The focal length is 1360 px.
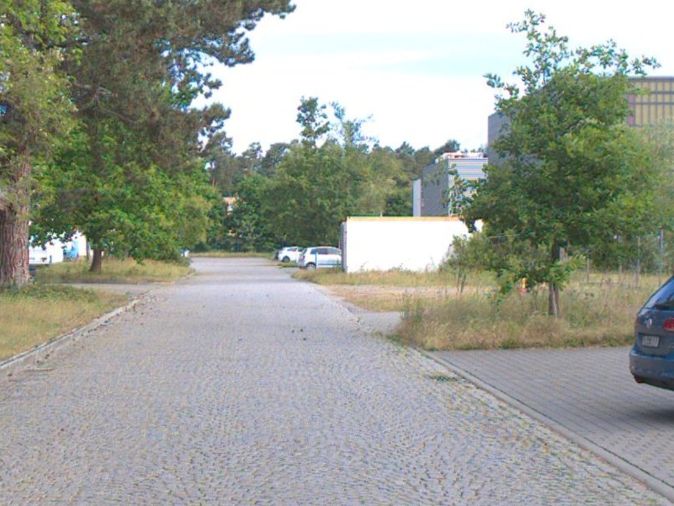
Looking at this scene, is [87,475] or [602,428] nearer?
[87,475]

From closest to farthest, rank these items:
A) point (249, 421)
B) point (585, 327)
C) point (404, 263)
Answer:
point (249, 421)
point (585, 327)
point (404, 263)

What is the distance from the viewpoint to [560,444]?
38.9 feet

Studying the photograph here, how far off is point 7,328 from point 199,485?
13716 mm

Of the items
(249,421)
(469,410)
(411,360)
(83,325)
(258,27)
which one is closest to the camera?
(249,421)

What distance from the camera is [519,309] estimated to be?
2777 cm

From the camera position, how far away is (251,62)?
38.4m

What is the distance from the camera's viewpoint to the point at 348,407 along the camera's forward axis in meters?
13.9

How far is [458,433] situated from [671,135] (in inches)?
2106

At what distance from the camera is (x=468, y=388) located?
1636cm

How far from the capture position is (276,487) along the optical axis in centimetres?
895

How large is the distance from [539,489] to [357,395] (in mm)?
5882

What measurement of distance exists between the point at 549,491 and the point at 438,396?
5.89 metres

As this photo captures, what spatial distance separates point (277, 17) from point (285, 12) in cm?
47

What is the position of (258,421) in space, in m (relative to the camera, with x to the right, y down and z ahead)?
(-0.71, 1.46, 12.33)

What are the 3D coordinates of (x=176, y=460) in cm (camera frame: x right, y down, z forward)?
(-118, 146, 993)

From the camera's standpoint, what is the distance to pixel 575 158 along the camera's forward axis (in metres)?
23.7

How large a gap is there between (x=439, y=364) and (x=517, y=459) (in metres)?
9.30

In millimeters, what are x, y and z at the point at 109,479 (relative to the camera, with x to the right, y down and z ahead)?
(-1529, 1453, 9056)

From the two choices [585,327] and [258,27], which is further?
[258,27]

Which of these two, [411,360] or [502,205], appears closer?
[411,360]

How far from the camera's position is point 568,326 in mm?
22968

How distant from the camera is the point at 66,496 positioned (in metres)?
8.46
